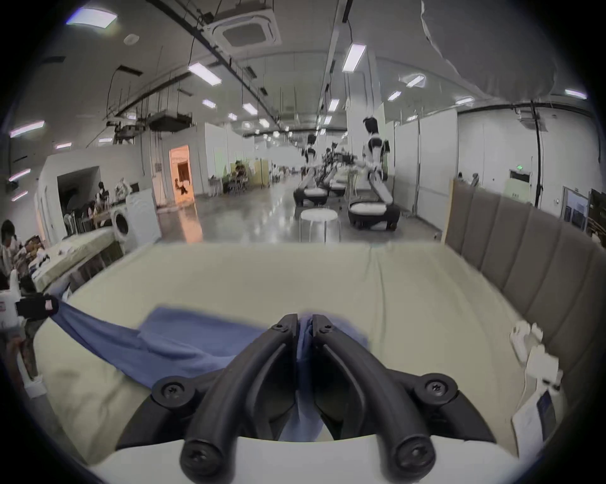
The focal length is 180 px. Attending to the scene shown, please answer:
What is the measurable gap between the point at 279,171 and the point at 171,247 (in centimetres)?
727.6

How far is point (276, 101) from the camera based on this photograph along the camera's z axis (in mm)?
6649

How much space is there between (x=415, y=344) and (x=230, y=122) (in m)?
9.183

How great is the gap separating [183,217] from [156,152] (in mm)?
4592

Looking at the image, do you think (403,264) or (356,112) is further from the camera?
(356,112)

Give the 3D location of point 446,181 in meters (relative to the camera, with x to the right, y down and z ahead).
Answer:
(1.992, -0.847, 1.874)

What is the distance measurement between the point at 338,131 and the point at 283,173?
10.745 ft

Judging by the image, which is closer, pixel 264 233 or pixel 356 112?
pixel 264 233

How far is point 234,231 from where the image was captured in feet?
8.766

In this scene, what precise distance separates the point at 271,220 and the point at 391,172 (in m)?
2.945

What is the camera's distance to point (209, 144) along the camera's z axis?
19.533 ft

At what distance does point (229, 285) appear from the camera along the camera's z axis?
58.2 centimetres

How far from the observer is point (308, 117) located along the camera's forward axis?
704.8 cm

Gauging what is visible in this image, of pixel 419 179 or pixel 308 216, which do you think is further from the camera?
pixel 419 179

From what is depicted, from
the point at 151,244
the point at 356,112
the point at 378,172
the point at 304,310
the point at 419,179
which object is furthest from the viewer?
the point at 356,112

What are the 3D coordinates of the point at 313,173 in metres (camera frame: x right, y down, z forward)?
(0.230, -1.445, 3.586)

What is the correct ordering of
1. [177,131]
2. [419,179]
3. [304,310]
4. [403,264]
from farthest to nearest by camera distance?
[177,131]
[419,179]
[403,264]
[304,310]

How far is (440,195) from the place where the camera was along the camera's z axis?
6.814ft

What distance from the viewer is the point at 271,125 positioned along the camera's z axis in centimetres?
688.5

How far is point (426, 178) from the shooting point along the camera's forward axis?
2377 millimetres

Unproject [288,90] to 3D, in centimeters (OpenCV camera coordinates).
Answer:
(-64.1, -696.6, 634.4)

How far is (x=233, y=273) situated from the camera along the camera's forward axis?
0.649 metres

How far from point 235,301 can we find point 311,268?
304 millimetres
